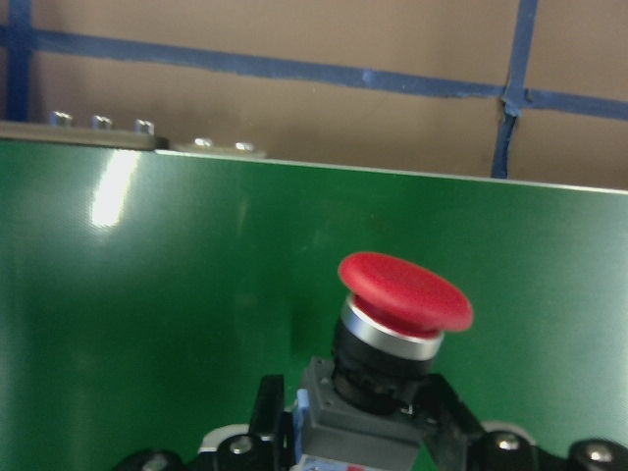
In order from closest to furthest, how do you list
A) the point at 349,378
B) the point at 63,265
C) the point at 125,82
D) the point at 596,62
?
the point at 349,378 < the point at 63,265 < the point at 125,82 < the point at 596,62

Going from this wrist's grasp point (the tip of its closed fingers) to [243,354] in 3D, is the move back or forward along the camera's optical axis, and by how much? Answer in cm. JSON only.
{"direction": "forward", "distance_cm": 2.6}

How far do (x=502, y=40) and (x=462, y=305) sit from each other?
171mm

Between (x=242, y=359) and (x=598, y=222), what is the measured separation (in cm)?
15.9

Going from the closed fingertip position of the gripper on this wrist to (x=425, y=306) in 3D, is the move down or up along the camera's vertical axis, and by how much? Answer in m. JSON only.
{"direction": "up", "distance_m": 0.036}

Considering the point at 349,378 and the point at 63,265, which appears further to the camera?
the point at 63,265

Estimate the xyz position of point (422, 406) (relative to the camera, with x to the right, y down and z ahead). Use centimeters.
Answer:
(3.3, 5.4, 14.3)

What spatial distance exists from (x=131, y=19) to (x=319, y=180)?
5.30 inches

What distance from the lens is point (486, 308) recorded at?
190 millimetres

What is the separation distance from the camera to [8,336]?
17.6 cm

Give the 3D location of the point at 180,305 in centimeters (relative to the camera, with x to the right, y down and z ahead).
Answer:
(-5.5, 2.8, 18.1)

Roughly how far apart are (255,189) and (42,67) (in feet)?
0.456

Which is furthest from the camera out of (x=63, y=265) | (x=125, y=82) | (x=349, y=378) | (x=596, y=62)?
(x=596, y=62)

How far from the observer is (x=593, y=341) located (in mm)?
197

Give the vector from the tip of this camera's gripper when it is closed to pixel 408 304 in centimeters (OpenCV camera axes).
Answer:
(1.6, -3.7, -2.2)

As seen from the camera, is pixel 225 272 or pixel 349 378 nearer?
pixel 349 378

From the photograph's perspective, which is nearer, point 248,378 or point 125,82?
point 248,378

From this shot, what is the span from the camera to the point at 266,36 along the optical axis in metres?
0.234

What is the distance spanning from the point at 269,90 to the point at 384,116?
6.3 centimetres

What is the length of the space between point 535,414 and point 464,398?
0.034 metres

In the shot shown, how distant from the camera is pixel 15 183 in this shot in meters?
0.169

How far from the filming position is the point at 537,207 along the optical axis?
18.7 centimetres

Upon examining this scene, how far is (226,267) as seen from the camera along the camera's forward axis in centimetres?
18.1

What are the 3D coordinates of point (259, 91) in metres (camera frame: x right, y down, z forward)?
(-0.031, -0.075, 0.237)

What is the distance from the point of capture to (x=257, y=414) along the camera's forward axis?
13.1cm

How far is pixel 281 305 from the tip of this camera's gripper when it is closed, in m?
0.047

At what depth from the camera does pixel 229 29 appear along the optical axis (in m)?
0.231
